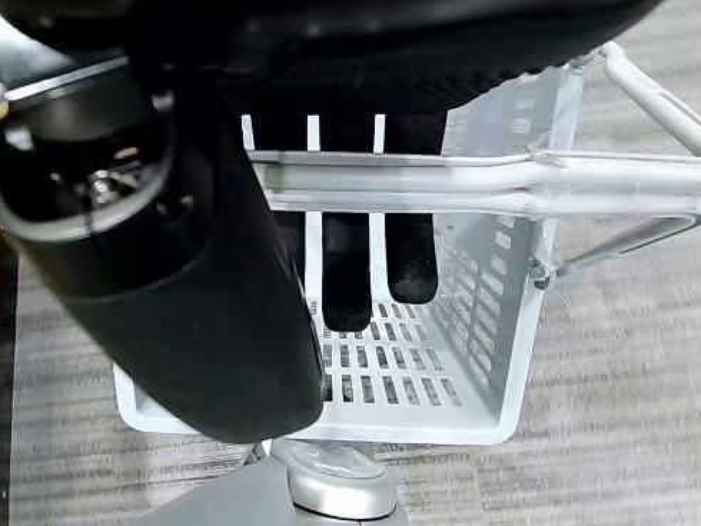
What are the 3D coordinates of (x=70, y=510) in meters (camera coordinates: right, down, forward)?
(-0.403, 0.357, 0.604)

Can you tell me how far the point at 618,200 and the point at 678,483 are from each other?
2.051 ft

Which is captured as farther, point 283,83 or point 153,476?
point 153,476

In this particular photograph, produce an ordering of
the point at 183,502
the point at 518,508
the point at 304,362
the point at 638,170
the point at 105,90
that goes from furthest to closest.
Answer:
the point at 518,508, the point at 183,502, the point at 638,170, the point at 304,362, the point at 105,90

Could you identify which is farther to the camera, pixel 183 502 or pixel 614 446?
pixel 614 446

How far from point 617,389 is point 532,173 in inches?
23.71

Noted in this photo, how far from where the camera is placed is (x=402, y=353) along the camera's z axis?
1.133ft

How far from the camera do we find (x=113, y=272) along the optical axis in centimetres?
5.3

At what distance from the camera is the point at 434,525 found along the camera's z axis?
570 millimetres

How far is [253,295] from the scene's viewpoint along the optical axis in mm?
67

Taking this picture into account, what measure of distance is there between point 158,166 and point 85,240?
12 millimetres

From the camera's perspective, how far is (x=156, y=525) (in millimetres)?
136

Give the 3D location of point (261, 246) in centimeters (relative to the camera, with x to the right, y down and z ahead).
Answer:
(-1.4, -0.3, 6.6)

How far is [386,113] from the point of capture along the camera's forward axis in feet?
0.30

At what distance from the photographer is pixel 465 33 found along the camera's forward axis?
50 mm

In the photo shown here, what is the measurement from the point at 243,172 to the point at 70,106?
0.02 meters

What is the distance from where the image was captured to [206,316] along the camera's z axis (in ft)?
0.21

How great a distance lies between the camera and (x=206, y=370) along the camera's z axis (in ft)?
0.24

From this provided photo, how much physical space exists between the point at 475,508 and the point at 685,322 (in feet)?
1.20

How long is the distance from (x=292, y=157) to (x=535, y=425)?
0.60 m

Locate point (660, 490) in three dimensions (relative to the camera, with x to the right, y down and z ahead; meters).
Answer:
(0.376, 0.278, 0.564)

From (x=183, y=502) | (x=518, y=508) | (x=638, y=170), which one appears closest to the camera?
(x=638, y=170)

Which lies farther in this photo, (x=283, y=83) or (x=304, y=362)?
(x=304, y=362)
